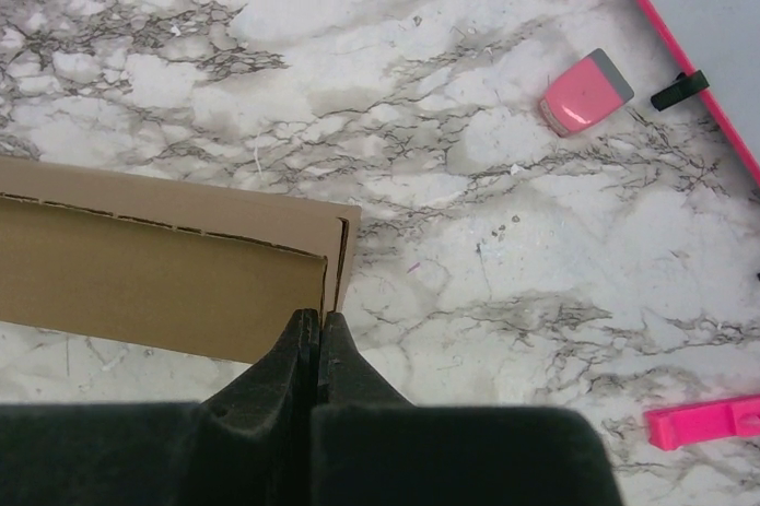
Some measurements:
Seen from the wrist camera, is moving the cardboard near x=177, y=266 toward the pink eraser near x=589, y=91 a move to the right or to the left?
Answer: right
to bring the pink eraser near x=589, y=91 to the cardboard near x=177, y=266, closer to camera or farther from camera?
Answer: closer
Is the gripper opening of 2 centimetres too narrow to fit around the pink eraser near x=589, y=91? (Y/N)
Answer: Y
